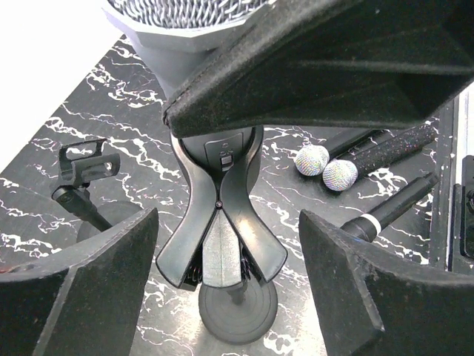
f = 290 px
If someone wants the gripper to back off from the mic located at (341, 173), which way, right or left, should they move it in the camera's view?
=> Left
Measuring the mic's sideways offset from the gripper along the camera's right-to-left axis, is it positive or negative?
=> Negative
